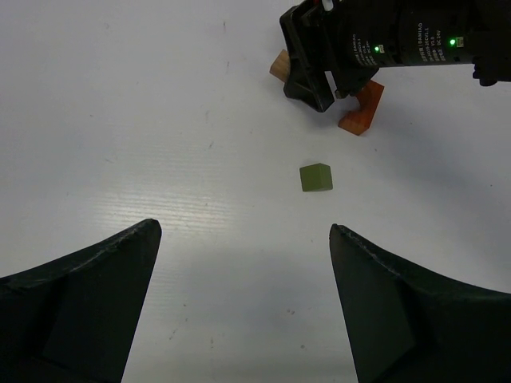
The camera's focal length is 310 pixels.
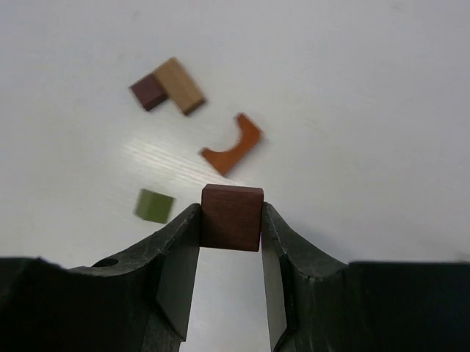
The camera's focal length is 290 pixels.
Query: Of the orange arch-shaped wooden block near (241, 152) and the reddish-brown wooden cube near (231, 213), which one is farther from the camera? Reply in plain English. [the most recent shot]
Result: The orange arch-shaped wooden block, by depth.
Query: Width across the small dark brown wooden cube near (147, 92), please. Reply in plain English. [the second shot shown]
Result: Maybe 3.0 centimetres.
